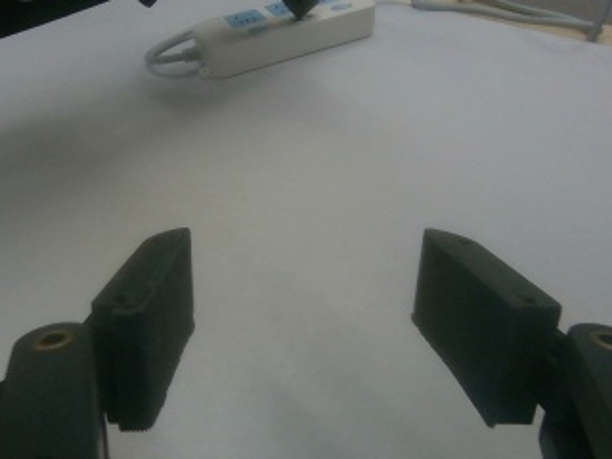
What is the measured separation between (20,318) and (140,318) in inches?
7.51

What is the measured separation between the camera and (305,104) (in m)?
0.321

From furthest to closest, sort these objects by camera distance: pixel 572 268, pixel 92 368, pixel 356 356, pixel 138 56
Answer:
pixel 138 56
pixel 572 268
pixel 356 356
pixel 92 368

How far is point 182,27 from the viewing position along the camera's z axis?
1.441ft

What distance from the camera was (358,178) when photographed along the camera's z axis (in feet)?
0.870

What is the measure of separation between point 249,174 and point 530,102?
0.703 ft

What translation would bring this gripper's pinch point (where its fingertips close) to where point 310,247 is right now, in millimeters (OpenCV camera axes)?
(4, 4, 121)

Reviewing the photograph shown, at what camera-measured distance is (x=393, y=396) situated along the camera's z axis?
179 millimetres

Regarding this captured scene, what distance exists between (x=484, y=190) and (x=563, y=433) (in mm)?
210

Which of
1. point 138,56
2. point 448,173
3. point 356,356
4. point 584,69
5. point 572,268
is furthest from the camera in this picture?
point 138,56

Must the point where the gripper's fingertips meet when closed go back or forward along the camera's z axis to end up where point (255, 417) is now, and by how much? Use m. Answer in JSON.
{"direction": "forward", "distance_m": 0.060}

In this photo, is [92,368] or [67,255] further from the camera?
[67,255]

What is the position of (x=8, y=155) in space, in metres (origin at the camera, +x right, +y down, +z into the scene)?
(-0.232, -0.058, 0.303)

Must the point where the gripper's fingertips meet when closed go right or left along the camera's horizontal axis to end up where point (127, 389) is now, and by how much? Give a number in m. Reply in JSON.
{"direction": "left", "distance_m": 0.029}

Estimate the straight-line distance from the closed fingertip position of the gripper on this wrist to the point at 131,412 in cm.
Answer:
5.8

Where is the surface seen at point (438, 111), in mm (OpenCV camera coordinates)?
(96, -86, 312)

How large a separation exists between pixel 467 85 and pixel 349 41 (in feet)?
0.406

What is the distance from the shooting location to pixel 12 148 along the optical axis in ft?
1.013

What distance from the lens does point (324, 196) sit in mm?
257

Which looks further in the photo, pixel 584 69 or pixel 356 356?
pixel 584 69

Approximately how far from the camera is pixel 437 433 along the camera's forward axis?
16.9 cm

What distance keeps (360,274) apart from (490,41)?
28.7 centimetres

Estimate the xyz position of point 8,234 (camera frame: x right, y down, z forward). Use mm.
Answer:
(-189, 3, 248)

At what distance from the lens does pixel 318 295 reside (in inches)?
8.38

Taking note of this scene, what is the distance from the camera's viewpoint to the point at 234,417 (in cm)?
17.3

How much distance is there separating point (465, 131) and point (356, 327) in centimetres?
17.4

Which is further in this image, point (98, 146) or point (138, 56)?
point (138, 56)
